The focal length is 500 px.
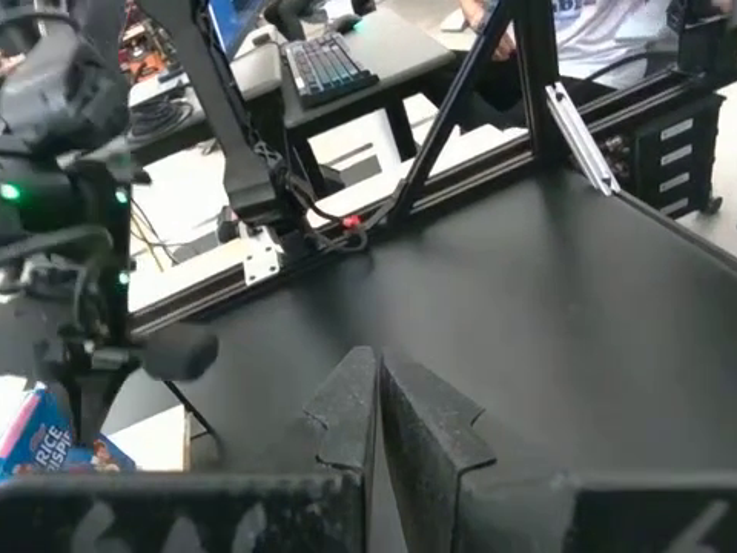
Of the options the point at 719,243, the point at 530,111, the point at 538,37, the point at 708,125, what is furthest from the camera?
the point at 708,125

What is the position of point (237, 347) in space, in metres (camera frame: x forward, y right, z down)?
(0.592, -0.160, 0.087)

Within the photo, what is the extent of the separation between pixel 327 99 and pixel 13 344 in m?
0.788

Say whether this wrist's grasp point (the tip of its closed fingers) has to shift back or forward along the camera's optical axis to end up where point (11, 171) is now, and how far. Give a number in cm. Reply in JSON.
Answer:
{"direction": "forward", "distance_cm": 14.9}

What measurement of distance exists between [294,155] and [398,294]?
1.799 feet

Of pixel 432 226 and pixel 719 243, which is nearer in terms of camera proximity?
pixel 719 243

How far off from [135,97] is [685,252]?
1058mm

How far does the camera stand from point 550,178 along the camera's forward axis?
652mm

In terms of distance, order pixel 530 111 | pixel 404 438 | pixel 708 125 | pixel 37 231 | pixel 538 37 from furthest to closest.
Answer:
pixel 708 125 → pixel 530 111 → pixel 538 37 → pixel 37 231 → pixel 404 438

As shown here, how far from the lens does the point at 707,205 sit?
2.552 ft

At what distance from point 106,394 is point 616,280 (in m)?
0.461

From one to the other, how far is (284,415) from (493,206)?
366mm

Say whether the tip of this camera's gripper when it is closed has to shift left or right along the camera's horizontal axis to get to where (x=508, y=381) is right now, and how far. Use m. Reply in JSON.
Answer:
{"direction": "right", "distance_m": 0.121}

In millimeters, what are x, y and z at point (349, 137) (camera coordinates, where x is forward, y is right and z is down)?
(2887, -118, -804)

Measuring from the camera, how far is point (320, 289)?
0.629 metres

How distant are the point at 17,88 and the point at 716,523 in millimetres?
381

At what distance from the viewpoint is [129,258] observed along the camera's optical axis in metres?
0.339

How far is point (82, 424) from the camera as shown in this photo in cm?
34.8

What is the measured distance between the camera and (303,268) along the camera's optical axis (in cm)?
66.4

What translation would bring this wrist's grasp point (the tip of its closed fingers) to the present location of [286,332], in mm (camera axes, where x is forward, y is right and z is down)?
(478, -101, 47)

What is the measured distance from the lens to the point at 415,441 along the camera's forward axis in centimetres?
7.4

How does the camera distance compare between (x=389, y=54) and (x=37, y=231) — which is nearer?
(x=37, y=231)

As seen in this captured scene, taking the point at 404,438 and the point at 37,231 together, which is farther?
the point at 37,231

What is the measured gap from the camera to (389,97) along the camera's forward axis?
0.975 meters

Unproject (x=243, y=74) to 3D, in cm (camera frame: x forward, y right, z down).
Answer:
(102.9, -26.5, -42.4)

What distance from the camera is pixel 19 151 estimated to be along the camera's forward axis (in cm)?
27.5

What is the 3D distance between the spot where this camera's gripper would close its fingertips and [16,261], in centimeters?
24.9
